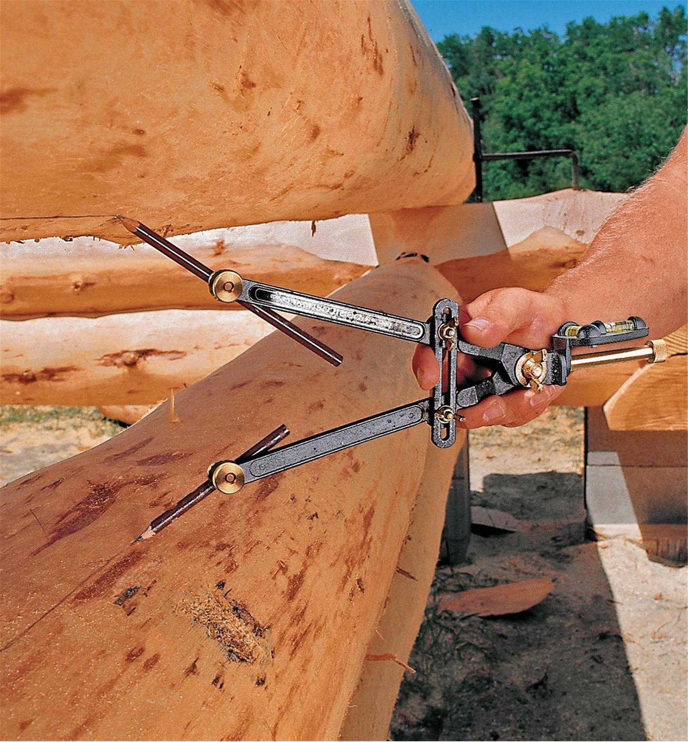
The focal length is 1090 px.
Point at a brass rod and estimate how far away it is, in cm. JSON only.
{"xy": [622, 355], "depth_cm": 72.0}
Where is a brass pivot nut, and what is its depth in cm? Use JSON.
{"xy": [532, 369], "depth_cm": 72.0}
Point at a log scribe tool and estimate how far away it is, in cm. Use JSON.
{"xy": [403, 328], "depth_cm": 66.5}
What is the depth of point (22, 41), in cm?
50.4
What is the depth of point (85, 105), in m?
0.542
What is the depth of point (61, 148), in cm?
55.5
